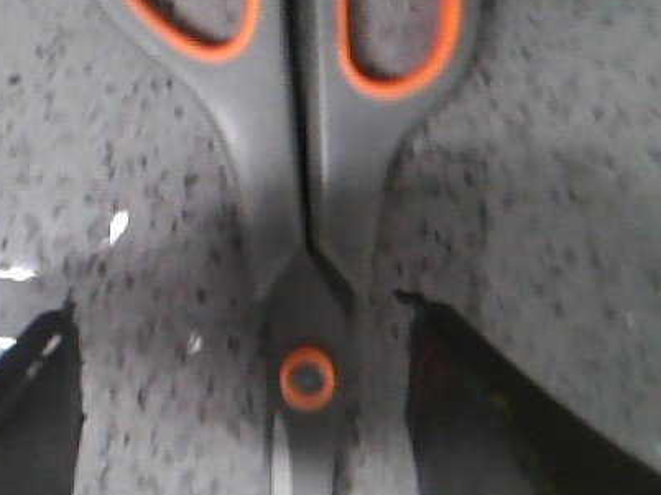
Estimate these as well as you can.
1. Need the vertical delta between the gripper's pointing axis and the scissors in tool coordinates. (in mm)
Up 19 millimetres.
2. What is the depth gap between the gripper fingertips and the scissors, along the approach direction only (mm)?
50 millimetres.
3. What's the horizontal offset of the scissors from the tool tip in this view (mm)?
Right 13 millimetres.
